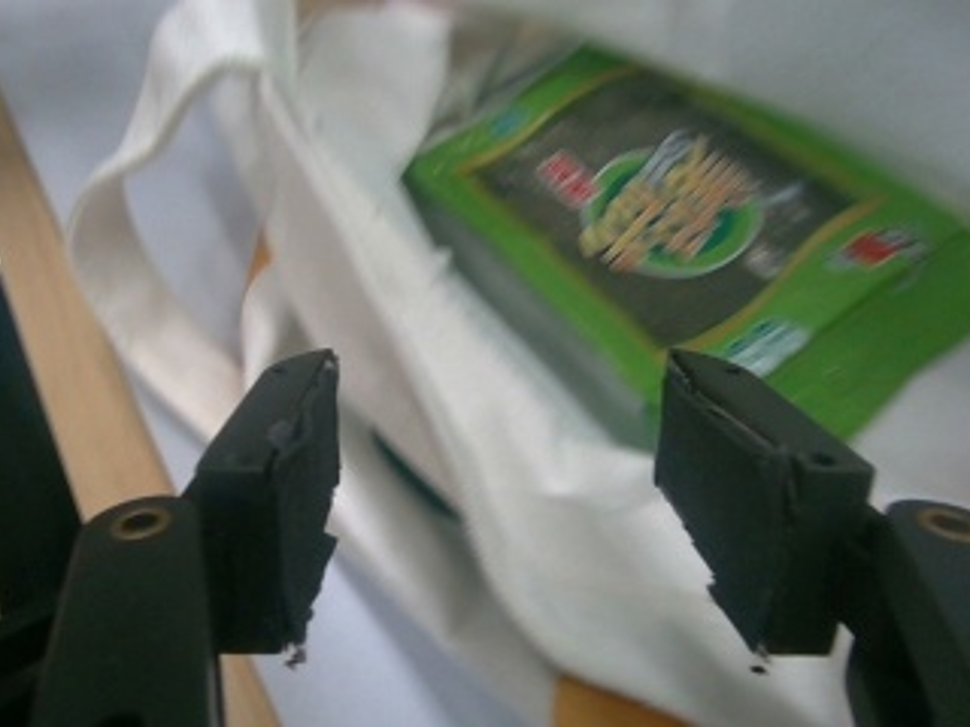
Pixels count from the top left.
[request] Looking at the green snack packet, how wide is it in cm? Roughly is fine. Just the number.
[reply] 15
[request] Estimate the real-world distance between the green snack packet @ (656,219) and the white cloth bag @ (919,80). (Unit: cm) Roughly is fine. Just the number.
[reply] 8
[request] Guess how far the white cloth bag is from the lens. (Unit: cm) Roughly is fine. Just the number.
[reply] 18
